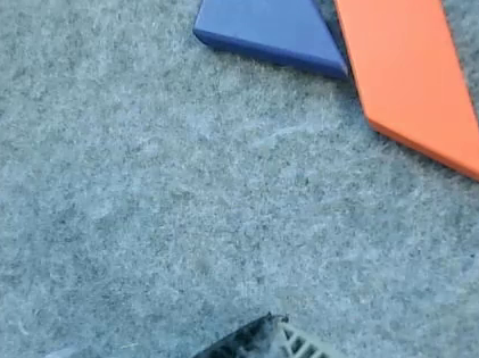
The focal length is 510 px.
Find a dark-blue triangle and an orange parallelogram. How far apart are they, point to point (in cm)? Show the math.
Dark-blue triangle: at (262, 17), depth: about 13.9 cm
Orange parallelogram: at (403, 56), depth: about 12.8 cm
Offset in the image plane: about 3.9 cm
Depth offset = 13.9 - 12.8 = 1.1 cm
Straight-line distance = sqrt(offset in the image plane^2 + depth offset^2) = sqrt(3.9^2 + 1.1^2) = 4.1 cm
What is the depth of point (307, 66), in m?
0.138
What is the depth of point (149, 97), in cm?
15.8
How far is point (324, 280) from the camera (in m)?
0.138
